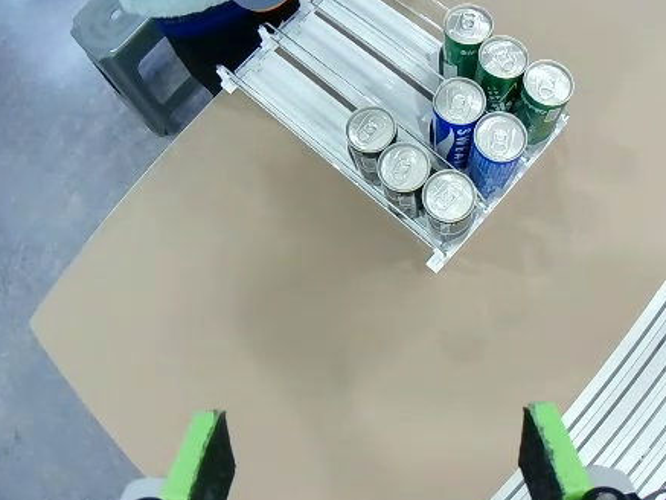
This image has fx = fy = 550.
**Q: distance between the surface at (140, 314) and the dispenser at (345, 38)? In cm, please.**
44.6 centimeters.

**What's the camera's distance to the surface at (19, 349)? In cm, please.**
164.1 centimeters.

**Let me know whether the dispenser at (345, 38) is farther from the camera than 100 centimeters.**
No.

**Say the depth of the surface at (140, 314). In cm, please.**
67.4 centimeters.

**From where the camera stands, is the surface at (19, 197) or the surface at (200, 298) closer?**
The surface at (200, 298).

